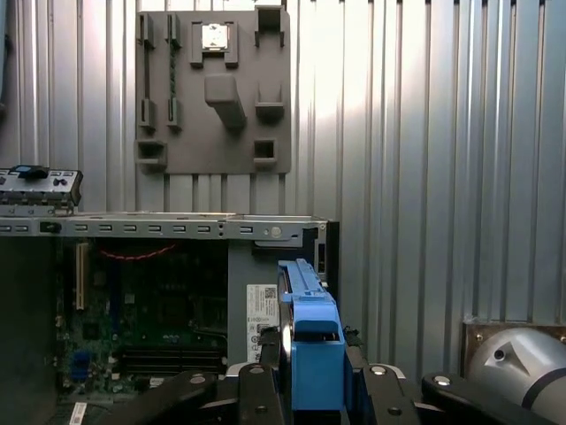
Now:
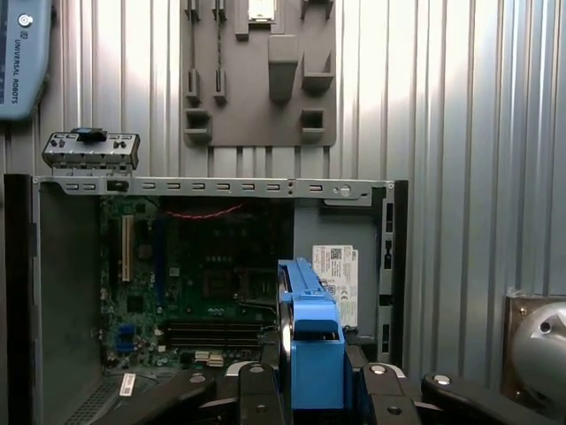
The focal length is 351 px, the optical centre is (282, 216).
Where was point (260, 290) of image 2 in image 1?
[214, 318]
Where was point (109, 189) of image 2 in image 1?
[42, 230]
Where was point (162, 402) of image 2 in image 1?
on the gripper
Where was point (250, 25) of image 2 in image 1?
[204, 53]
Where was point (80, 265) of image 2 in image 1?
[31, 294]
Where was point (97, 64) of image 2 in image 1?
[54, 90]
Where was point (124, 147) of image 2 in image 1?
[64, 184]
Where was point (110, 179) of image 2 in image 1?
[44, 220]
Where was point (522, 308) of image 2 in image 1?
[478, 334]
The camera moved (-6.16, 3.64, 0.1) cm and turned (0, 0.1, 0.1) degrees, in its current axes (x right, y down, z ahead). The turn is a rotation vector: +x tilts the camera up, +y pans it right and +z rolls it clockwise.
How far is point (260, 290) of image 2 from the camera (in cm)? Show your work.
Same point in image 1: (214, 318)
Lens distortion: small
Corrected for the turn = (214, 318) rotated by (0, -0.1, -0.1) degrees = (214, 318)
Shift in x = 214 - 260 = -46 px
Pixels from centre = 214 - 282 = -68 px
Depth = (focal length * move right - pixels from centre * move ahead) / shift = (351 * (-6.16) - (-68) * 0.1) / (-46) = (-2162.16 - (-6.8)) / (-46) = -2155.36 / (-46) = 46.9 cm
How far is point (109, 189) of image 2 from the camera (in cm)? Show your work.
Same point in image 1: (42, 230)
Lens distortion: small
Corrected for the turn = (42, 230) rotated by (0, -0.1, -0.1) degrees = (41, 230)
Shift in x = 41 - 109 = -68 px
Pixels from centre = 41 - 282 = -241 px
Depth = (focal length * move right - pixels from centre * move ahead) / shift = (351 * (-6.16) - (-241) * 0.1) / (-68) = (-2162.16 - (-24.1)) / (-68) = -2138.06 / (-68) = 31.4 cm
